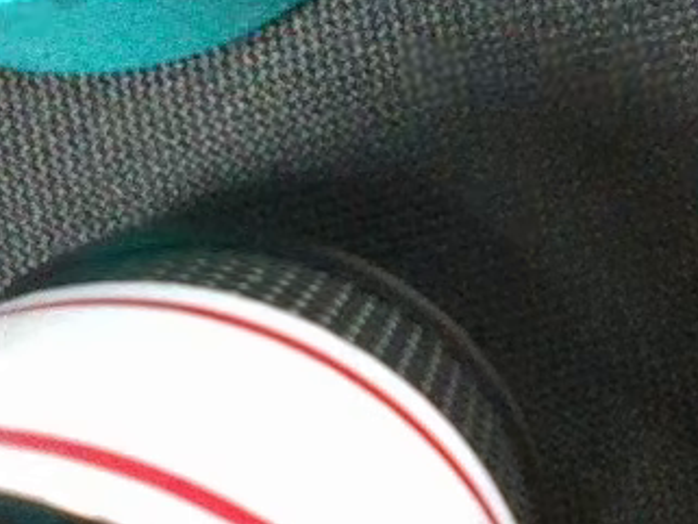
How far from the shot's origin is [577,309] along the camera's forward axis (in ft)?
0.56

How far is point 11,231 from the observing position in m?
0.18

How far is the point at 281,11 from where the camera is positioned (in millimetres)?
170

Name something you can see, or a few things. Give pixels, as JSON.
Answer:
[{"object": "cup", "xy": [212, 457]}]

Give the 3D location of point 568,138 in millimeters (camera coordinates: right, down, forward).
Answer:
(29, -16, 171)

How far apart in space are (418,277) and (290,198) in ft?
0.07

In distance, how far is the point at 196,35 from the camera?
0.532ft

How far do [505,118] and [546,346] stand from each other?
30 millimetres

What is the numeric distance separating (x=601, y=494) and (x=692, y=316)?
2.6 centimetres

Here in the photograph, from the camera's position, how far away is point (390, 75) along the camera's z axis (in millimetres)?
175

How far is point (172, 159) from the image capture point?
17.9 cm

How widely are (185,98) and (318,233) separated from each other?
25 millimetres

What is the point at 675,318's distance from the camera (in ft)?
0.56

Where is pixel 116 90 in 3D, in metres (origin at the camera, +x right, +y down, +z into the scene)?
(-0.030, -0.022, 0.180)

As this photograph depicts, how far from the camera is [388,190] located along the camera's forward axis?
175 millimetres
